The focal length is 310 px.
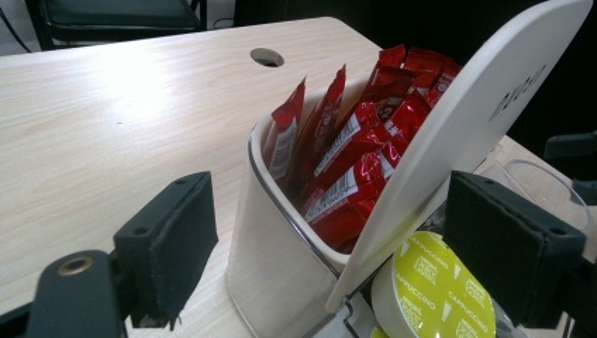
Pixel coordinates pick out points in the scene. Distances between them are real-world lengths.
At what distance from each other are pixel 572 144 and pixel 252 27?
44.3cm

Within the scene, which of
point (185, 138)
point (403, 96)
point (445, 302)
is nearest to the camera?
point (445, 302)

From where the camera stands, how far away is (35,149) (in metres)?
0.244

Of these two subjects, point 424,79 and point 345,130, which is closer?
point 345,130

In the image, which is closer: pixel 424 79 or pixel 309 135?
pixel 309 135

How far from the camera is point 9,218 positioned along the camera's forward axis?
20.6 centimetres

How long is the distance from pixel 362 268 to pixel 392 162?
0.057m

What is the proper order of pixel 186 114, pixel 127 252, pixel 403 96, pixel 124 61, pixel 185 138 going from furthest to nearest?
1. pixel 124 61
2. pixel 186 114
3. pixel 185 138
4. pixel 403 96
5. pixel 127 252

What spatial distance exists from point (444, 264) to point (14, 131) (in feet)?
1.075

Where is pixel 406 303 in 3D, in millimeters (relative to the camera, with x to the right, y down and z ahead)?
(42, 52, 118)

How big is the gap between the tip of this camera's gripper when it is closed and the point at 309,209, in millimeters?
29

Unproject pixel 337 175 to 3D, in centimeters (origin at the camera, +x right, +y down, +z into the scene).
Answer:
(1.7, 0.3, 13.7)

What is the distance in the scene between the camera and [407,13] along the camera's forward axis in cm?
91.2

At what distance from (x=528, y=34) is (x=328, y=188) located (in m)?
0.095

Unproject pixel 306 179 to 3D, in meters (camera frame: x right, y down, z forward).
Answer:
(0.004, 0.005, 0.154)

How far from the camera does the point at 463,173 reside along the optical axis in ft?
0.275

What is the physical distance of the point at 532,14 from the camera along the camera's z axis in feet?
0.219

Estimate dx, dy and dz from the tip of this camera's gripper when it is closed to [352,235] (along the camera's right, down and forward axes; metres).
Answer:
(0.011, 0.018, 0.005)

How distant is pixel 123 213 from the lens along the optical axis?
23.0 cm

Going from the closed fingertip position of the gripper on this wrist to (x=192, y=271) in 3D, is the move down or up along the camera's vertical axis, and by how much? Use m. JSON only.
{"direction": "down", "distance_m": 0.020}

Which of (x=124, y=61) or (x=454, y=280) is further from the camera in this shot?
(x=124, y=61)

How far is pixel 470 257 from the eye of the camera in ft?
0.262

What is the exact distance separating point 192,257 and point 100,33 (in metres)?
0.968

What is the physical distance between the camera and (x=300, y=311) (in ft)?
0.428

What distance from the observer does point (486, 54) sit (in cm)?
6.2

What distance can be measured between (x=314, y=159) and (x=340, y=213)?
3.8 centimetres

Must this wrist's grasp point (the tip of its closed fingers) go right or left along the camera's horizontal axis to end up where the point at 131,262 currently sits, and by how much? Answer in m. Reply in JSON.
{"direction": "left", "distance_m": 0.044}
